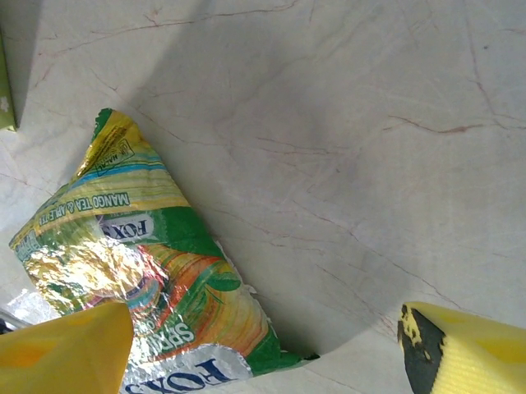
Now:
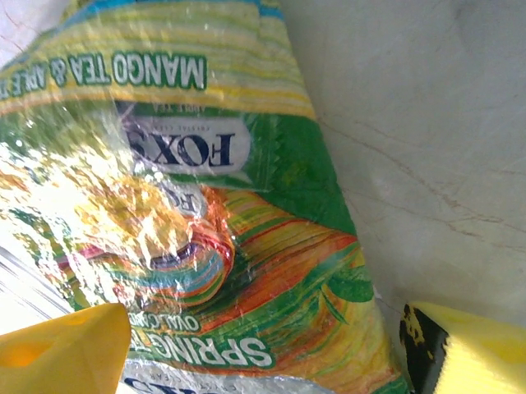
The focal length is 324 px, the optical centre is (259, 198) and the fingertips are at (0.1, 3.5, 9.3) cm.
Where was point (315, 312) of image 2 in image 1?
[205, 300]
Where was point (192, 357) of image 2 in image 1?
[156, 348]
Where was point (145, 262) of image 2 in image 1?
[124, 296]
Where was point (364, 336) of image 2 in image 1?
[236, 310]
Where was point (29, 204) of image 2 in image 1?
[59, 279]
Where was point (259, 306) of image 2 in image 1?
[177, 303]
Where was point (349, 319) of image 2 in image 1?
[224, 301]
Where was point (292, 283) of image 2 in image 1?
[188, 285]
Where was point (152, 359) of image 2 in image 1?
[138, 363]
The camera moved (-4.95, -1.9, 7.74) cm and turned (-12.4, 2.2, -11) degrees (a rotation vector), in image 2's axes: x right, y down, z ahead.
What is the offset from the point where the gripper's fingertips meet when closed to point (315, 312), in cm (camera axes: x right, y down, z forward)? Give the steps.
Match in image 1: (205, 300)
Lens distortion: small
With the camera's turn undone = (205, 300) rotated by (12.4, -2.2, 11) degrees = (183, 215)
Disparity in x = 183 - 315 = -132 px
Pixels from centre = 183 - 259 = -76 px
Depth = (focal length * move right - pixels from centre * move ahead) / disparity = (324 * (-4.95) - (-76) * 7.74) / (-132) = (-1603.8 - (-588.24)) / (-132) = -1015.56 / (-132) = 7.7 cm
Right of the camera = (x - centre x) * depth / focal length = (315 - 259) * 7.7 / 324 = 1.3 cm
Down from the camera = (y - centre y) * depth / focal length = (312 - 198) * 7.7 / 324 = 2.7 cm
Offset = (right, down, depth) - fingertips = (1.3, 2.7, 7.7) - (0.1, 3.5, 9.3) = (1.2, -0.8, -1.6) cm
Between the fingers? maybe
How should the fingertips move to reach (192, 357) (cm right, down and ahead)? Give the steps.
Match in image 1: (156, 348)
Lens distortion: small
With the camera's turn undone = (156, 348) rotated by (12.4, -2.2, 11) degrees = (130, 250)
Disparity in y = 250 - 357 = -107 px
Pixels from centre = 250 - 198 = 52 px
Depth = (focal length * move down - pixels from centre * move ahead) / disparity = (324 * (-1.9) - 52 * 7.74) / (-107) = (-615.6 - 402.48) / (-107) = -1018.08 / (-107) = 9.5 cm
Right of the camera = (x - centre x) * depth / focal length = (192 - 259) * 9.5 / 324 = -2.0 cm
Down from the camera = (y - centre y) * depth / focal length = (357 - 198) * 9.5 / 324 = 4.7 cm
Offset = (right, down, depth) - fingertips = (-2.0, 4.7, 9.5) - (0.1, 3.5, 9.3) = (-2.1, 1.2, 0.2) cm
Between the fingers? maybe
